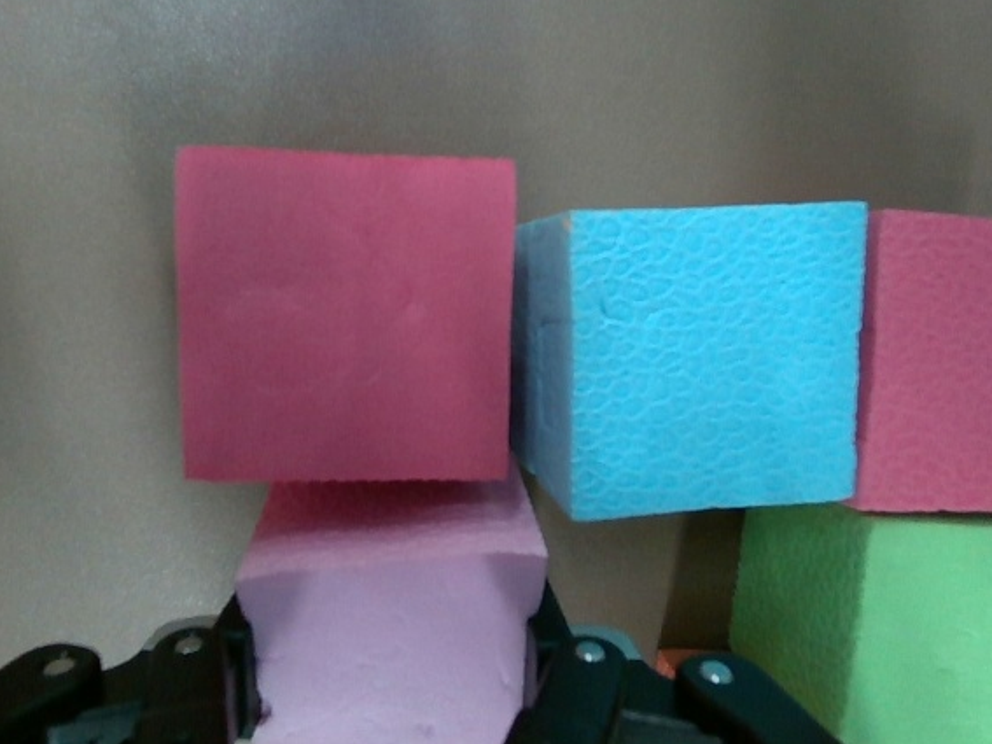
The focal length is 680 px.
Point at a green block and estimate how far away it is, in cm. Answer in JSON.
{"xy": [866, 611], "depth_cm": 13.9}
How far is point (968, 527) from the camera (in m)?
0.137
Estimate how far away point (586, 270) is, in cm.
12.1
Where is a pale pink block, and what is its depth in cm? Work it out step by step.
Location: (389, 597)
Opposite edges: (256, 634), (530, 612)
Apparent size = √((530 - 256)² + (634 - 612)²) = 275 px
True size ≈ 5.1 cm
Depth = focal length · true size / apparent size = 680 · 5.1 / 275 = 12.6 cm
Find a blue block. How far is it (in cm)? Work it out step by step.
Location: (684, 349)
Opposite edges: (686, 209), (695, 508)
Apparent size = √((695 - 686)² + (508 - 209)²) = 299 px
True size ≈ 5.6 cm
Depth = focal length · true size / apparent size = 680 · 5.6 / 299 = 12.7 cm
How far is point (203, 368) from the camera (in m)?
0.117
